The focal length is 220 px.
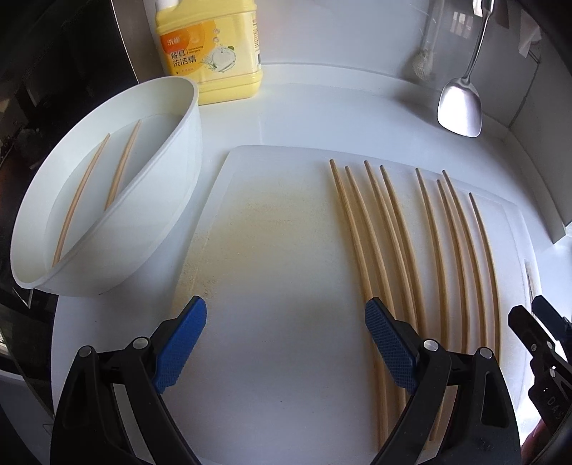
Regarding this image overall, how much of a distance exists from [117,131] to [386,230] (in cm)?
38.2

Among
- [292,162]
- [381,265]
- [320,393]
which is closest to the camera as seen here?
[320,393]

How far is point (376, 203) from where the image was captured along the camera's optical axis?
16.9cm

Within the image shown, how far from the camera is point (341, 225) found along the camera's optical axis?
0.161 m

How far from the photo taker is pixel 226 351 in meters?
0.122

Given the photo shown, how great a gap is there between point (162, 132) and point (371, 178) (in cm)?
24.1

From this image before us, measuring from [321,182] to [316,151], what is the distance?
4.2 cm

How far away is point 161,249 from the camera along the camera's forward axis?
0.544 feet

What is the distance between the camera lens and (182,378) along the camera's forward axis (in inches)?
4.45

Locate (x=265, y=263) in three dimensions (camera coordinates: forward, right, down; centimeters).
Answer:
(14.9, -1.4, 1.6)

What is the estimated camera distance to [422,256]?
14.6cm

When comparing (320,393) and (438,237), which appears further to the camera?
(438,237)

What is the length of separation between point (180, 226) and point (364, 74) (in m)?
0.357

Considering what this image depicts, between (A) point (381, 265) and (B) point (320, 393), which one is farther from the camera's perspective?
(A) point (381, 265)

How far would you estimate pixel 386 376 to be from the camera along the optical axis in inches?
4.28

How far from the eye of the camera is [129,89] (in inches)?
7.74

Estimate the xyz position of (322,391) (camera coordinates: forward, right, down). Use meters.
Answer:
(0.108, 0.022, 0.092)
